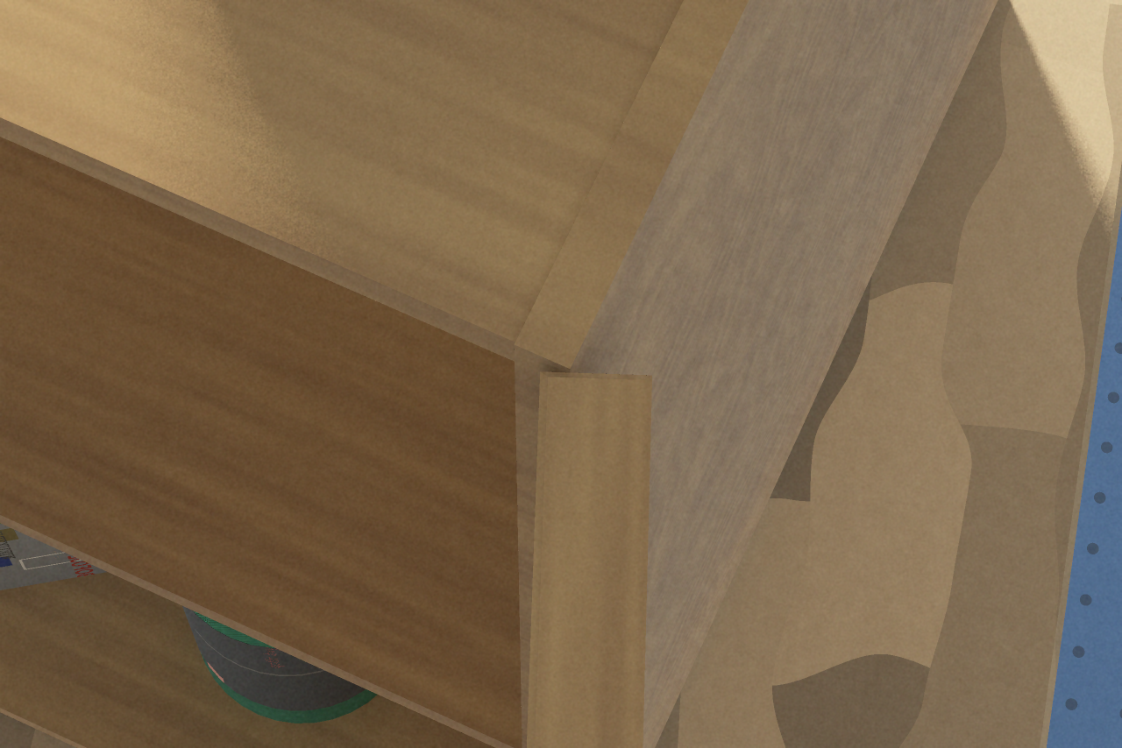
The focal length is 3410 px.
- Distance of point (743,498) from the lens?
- About 82.8 cm from the camera.
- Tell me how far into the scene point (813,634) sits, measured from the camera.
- 91.4 cm.
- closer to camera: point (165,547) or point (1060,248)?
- Point (165,547) is closest.
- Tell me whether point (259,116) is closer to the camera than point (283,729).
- yes
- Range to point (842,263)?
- The depth is 81.4 cm.
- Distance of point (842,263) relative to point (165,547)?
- About 21.7 cm apart.
